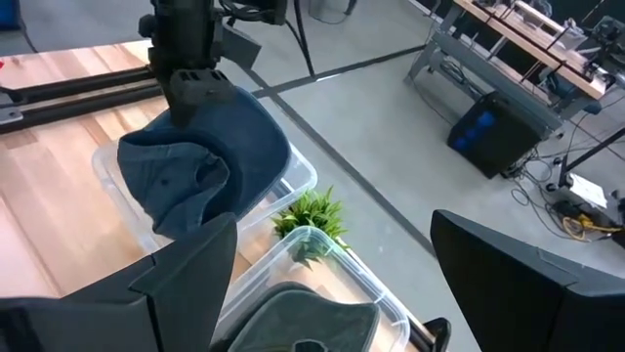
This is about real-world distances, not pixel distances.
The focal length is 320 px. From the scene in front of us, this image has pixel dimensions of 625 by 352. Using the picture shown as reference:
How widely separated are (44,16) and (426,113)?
2738 mm

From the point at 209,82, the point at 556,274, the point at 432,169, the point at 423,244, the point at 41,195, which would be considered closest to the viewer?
the point at 556,274

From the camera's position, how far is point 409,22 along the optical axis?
4098 millimetres

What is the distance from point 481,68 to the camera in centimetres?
252.0

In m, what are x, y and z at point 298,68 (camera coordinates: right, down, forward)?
(-0.101, -0.834, 2.489)

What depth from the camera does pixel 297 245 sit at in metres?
0.420

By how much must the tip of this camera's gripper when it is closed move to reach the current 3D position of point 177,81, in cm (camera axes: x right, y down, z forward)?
(-13.1, -10.3, 17.6)

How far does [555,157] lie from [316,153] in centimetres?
242.0

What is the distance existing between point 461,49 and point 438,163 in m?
1.008

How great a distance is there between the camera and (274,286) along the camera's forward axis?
1.462ft

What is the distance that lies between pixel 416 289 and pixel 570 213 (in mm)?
1780

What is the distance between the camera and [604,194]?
2718 millimetres

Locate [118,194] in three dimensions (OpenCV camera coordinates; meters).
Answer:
(-0.223, 0.021, 0.367)

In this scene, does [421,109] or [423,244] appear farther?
[421,109]

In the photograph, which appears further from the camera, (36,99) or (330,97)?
(330,97)

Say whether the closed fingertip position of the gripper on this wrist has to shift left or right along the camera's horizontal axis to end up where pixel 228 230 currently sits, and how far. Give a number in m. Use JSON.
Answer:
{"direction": "left", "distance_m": 0.036}

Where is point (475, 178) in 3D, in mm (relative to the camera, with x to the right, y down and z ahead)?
(1244, 21, 2404)

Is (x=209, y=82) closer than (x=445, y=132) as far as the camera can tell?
Yes

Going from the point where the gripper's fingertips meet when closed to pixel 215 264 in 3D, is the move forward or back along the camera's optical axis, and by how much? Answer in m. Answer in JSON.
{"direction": "back", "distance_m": 0.022}

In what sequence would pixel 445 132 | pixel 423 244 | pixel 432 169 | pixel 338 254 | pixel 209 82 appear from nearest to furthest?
1. pixel 209 82
2. pixel 338 254
3. pixel 423 244
4. pixel 432 169
5. pixel 445 132

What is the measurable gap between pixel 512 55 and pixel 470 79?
408mm

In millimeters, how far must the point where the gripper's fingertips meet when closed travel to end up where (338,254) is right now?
315

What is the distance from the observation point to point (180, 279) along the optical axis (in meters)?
0.068

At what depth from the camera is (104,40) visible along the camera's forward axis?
6.177ft

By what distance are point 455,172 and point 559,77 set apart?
115.9cm

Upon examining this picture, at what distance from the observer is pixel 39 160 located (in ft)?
1.632

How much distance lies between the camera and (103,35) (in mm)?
1905
